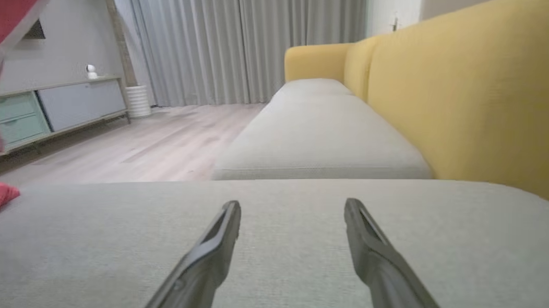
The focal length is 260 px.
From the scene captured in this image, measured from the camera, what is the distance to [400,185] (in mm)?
401

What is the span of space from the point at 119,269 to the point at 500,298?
0.36m

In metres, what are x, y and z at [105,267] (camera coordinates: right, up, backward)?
(-0.175, -0.117, -0.258)

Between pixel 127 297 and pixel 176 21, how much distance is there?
13.476 ft

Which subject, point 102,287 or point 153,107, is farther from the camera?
point 153,107

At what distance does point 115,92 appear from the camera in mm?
2800

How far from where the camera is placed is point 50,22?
2.51m

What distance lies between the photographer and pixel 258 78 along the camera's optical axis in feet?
12.31

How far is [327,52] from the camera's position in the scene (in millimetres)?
2660

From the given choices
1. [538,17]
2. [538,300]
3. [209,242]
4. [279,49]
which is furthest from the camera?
[279,49]

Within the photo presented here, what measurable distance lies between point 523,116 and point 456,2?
3.328 ft

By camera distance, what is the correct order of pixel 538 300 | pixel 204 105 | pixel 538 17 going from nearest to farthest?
pixel 538 300, pixel 538 17, pixel 204 105

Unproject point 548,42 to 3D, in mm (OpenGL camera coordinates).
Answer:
(460, 191, -409)

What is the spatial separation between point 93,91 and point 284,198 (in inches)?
109.81

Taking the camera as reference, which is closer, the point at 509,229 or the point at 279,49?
the point at 509,229

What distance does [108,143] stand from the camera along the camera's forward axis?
7.538 ft

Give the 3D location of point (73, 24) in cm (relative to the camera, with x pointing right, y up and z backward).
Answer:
(-199.7, 128.7, -274.8)

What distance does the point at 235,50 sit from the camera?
3.69 metres

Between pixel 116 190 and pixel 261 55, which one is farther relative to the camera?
pixel 261 55

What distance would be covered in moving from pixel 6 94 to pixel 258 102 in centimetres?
260.9

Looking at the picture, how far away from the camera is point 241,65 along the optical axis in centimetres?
373.4

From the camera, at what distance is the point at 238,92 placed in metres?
3.85

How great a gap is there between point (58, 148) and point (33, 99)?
1.508ft
